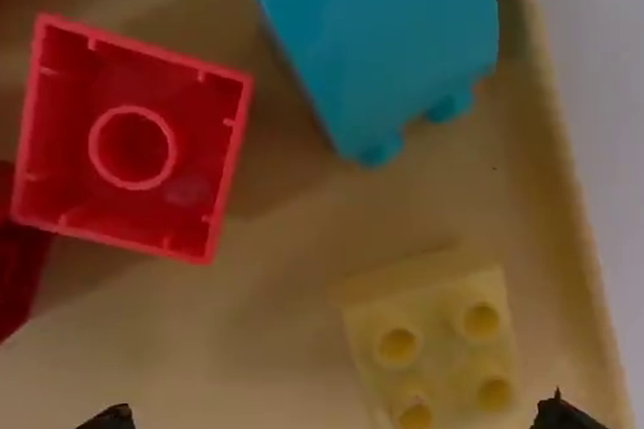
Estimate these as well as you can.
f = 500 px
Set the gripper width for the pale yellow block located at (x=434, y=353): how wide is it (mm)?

32 mm

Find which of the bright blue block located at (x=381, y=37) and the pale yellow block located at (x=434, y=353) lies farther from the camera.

the pale yellow block

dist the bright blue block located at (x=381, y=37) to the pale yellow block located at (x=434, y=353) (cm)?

5.9 cm

